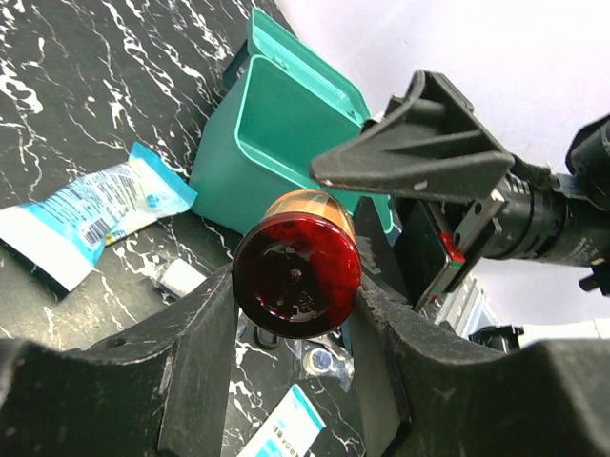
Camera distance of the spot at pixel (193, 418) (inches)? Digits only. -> 3
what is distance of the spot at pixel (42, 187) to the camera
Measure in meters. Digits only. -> 0.33
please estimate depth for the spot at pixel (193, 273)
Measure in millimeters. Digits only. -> 360
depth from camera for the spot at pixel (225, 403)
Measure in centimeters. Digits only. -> 12
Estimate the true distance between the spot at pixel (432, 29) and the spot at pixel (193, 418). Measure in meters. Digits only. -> 0.75
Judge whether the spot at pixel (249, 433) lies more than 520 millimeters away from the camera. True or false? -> False.
